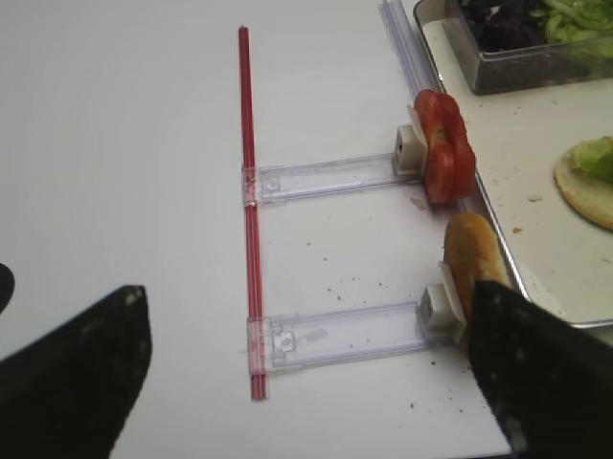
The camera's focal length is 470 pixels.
Any idea how far the surface at column 42, row 91 is from the surface at column 353, row 204?

roughly 360 millimeters

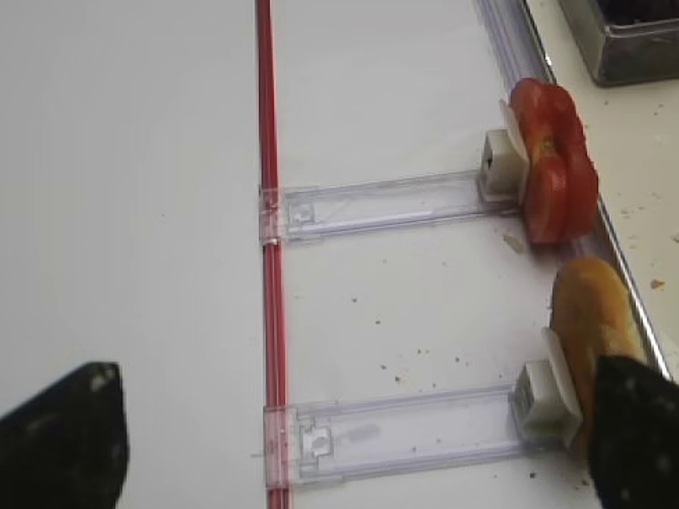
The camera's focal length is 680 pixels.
Any idea how far the surface at column 157, row 228 is from the surface at column 121, row 355?

roughly 83 millimeters

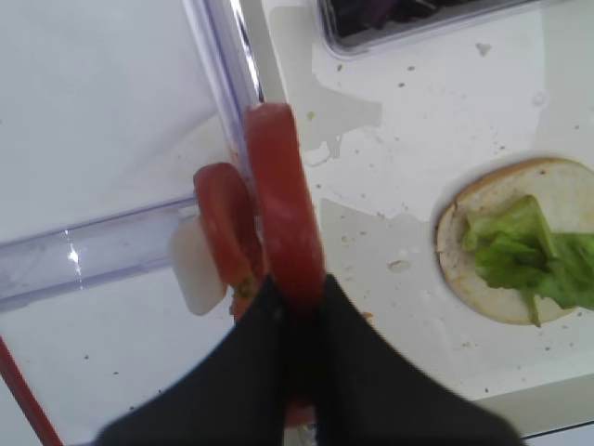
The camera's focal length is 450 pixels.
Any idea how far the surface at column 553, row 269 is from the surface at column 119, row 213?

roughly 206 millimeters

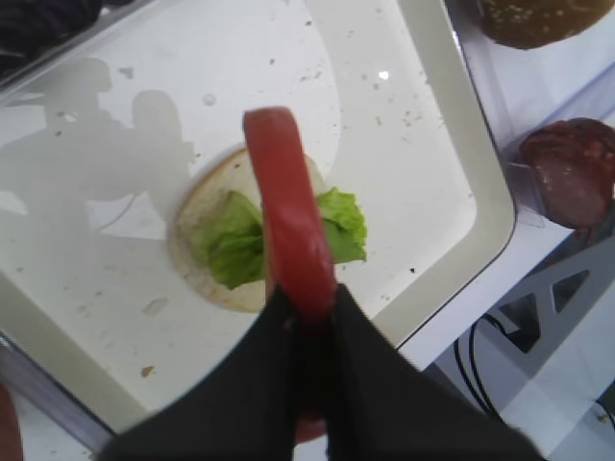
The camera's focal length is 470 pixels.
Any idea how far the surface at column 491, row 176 is from the surface at column 559, row 170?

roughly 38 millimeters

